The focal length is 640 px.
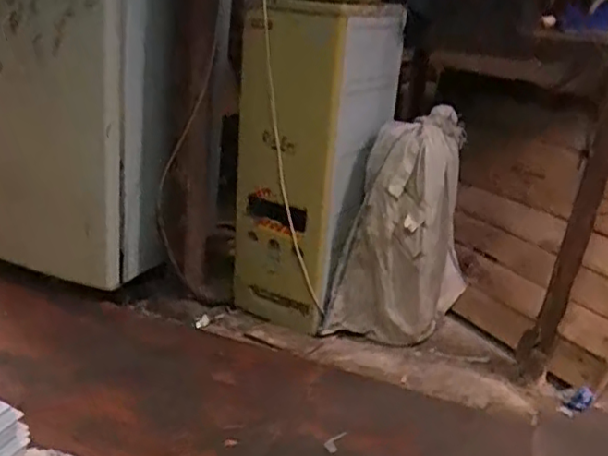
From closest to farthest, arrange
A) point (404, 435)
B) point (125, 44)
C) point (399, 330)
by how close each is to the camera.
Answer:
point (404, 435) < point (125, 44) < point (399, 330)

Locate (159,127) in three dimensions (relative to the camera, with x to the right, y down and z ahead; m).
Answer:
(-0.358, -0.248, 1.576)

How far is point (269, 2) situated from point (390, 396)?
0.896 metres

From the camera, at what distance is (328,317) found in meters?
1.680

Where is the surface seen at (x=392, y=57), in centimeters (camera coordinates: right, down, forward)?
(21.2, -41.0, 152.8)

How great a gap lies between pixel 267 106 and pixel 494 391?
853 mm

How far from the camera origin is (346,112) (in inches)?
56.71

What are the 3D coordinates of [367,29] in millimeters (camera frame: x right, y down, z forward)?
(136, -427, 1362)

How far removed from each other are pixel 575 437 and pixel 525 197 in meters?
0.654

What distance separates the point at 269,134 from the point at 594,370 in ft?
3.095

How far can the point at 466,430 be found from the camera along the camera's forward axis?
1.293 meters

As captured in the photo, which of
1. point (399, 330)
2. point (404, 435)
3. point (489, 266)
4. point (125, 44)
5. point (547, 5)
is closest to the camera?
point (404, 435)

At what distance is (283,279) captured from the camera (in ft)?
5.593

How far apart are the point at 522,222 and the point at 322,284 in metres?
0.604

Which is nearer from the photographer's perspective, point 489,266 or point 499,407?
point 499,407

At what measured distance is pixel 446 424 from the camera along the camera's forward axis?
1.276m

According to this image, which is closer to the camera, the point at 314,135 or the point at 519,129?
the point at 314,135

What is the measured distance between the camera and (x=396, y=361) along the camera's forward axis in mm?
1659

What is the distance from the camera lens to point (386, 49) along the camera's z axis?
4.873ft

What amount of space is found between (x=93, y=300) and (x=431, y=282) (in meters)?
0.952

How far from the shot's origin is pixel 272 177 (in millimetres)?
1564

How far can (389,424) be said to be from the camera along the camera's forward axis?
1.277 metres

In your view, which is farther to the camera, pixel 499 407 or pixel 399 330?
pixel 399 330
